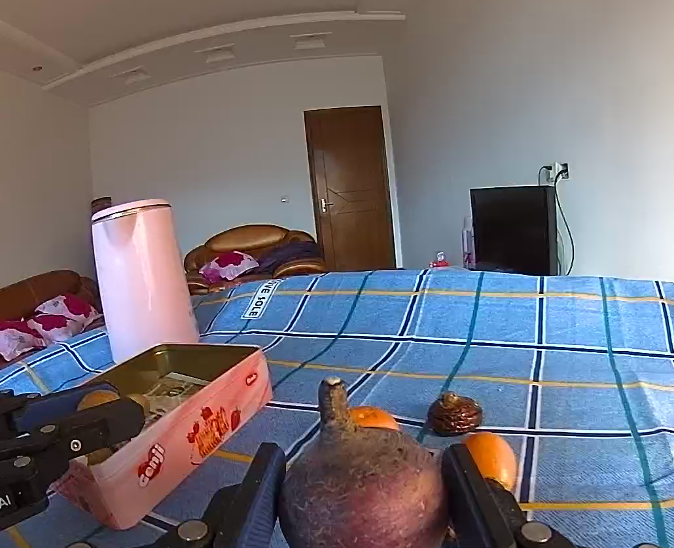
Any idea how far the surface at (379, 246) is from the surface at (387, 225)? [metres] Return JSON. -> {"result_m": 0.27}
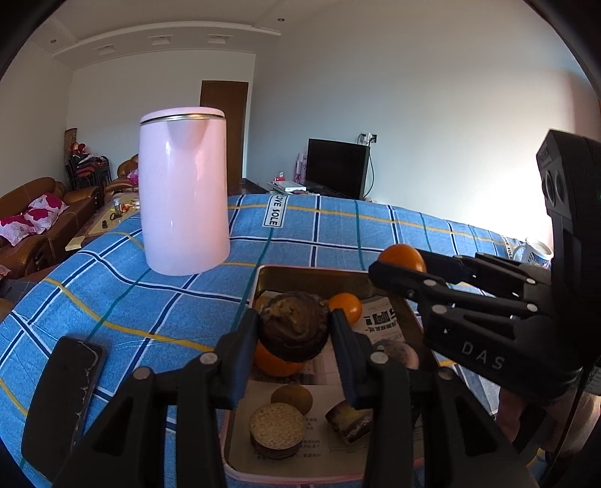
Any idea how far the surface at (227, 100) is from the surface at (429, 203)? [metres] Return JSON. -> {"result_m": 3.89}
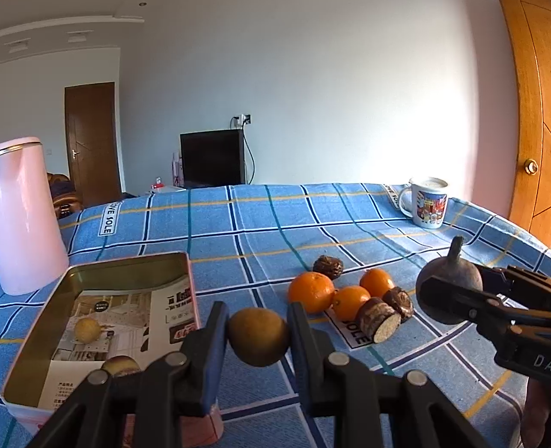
Any idea how far the surface at (225, 276) is from the surface at (94, 66)? [metres] Return JSON. -> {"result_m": 4.65}
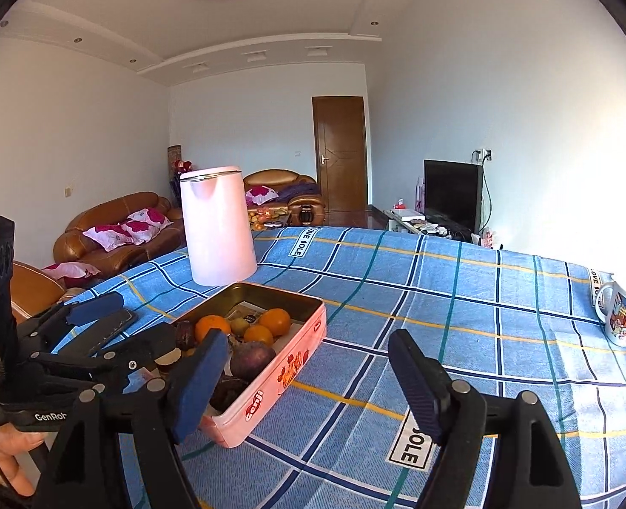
Any idea how far the surface at (405, 337) is from the surface at (323, 140)? [metres] Return JSON. -> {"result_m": 4.51}
